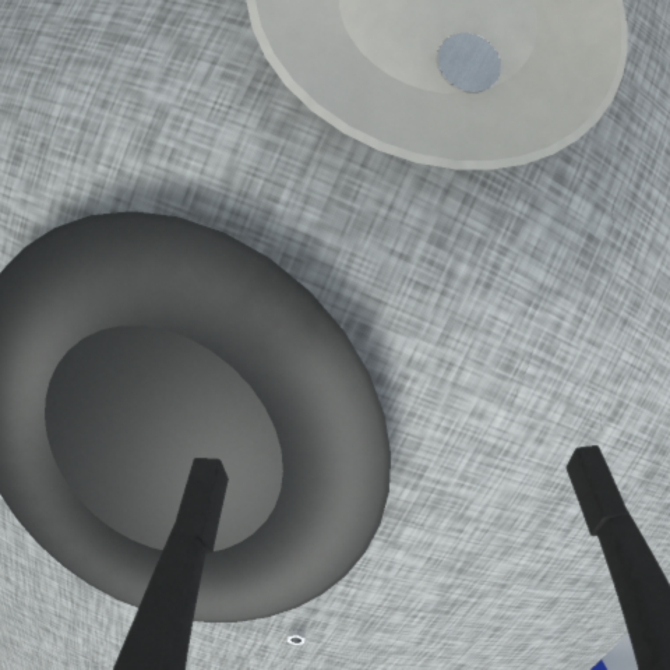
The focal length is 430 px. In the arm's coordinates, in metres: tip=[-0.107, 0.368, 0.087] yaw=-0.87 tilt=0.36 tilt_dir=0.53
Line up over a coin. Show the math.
Coin: pixel (468, 63)
Where the gripper would land: (379, 384)
Offset right in the image: about 0.033 m
Offset up in the image: about 0.125 m
Image right, in the arm's axes = (cos(yaw), sin(yaw)) = (cos(-0.87), sin(-0.87)) = (0.645, -0.764)
Image up, in the arm's axes = (-sin(yaw), cos(yaw)) = (0.764, 0.645)
Move = offset right * image right + offset up * image up = 0.033 * (0.645, -0.764) + 0.125 * (0.764, 0.645) = (0.117, 0.055) m
Target = tip + move = (-0.107, 0.368) + (0.117, 0.055) = (0.010, 0.423) m
Distance to move = sqrt(0.117^2 + 0.055^2) = 0.129 m
Lined up to begin with (within 0.02 m)? 0.129 >= 0.02, so no
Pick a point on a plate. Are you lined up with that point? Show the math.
Plate: pixel (165, 385)
Where the gripper would land: (379, 384)
Offset right in the image: about -0.087 m
Offset up in the image: about 0.004 m
Image right, in the arm's axes = (cos(yaw), sin(yaw)) = (cos(-0.87), sin(-0.87)) = (0.645, -0.764)
Image up, in the arm's axes = (-sin(yaw), cos(yaw)) = (0.764, 0.645)
Move = offset right * image right + offset up * image up = -0.087 * (0.645, -0.764) + 0.004 * (0.764, 0.645) = (-0.053, 0.069) m
Target = tip + move = (-0.107, 0.368) + (-0.053, 0.069) = (-0.160, 0.437) m
Distance to move = sqrt((-0.053)^2 + 0.069^2) = 0.087 m
Lined up (within 0.02 m)? 0.087 >= 0.02, so no
